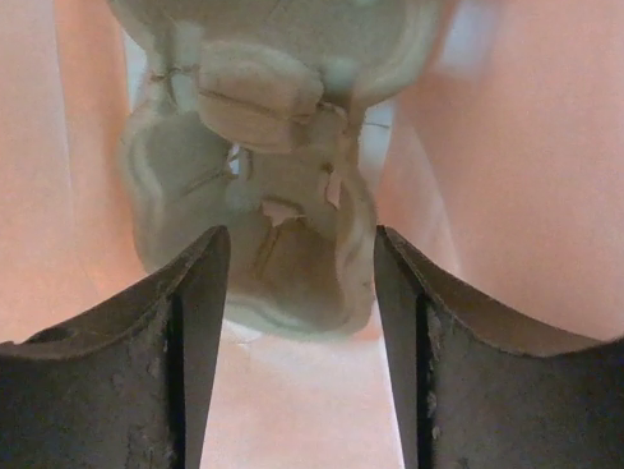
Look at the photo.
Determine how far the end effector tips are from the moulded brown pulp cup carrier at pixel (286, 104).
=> roughly 1.6 in
